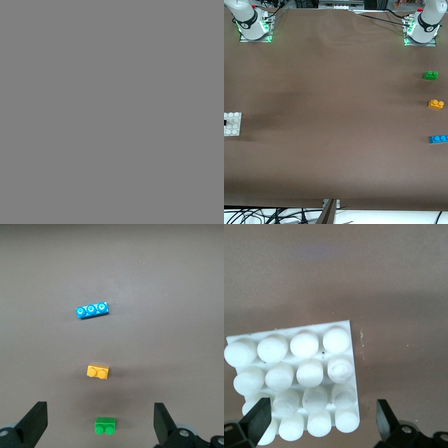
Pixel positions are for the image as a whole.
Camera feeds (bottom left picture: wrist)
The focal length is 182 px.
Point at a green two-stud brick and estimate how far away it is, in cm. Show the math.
Pixel: (105, 426)
Edge pixels: (95, 425), (115, 426)
Apparent span = √((115 - 95)² + (426 - 425)²) = 20 px
True span ≈ 6.3 cm
Depth = focal length · true span / apparent span = 182 · 6.3 / 20 = 57.3 cm
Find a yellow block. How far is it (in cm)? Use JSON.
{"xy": [98, 371], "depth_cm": 54.3}
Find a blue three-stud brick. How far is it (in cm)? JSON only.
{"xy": [92, 310], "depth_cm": 53.4}
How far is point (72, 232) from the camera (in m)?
0.563
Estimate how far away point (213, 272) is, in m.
0.559
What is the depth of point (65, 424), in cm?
60.1
